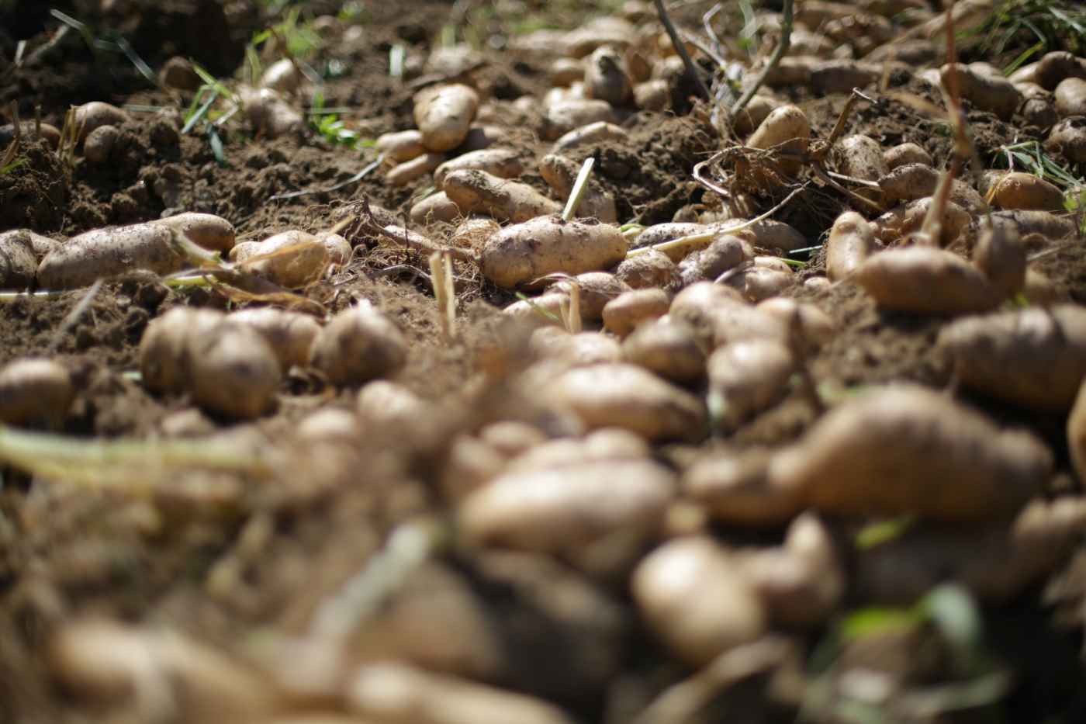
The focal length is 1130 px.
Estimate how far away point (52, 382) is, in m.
0.559
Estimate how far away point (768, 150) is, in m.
0.804
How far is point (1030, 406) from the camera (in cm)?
53.8
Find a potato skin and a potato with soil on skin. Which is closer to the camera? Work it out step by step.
Potato skin: pixel (550, 250), depth ≈ 76.2 cm
Potato with soil on skin: pixel (912, 458), depth ≈ 46.7 cm
Depths: 46.7 < 76.2
Closer to the camera: potato with soil on skin
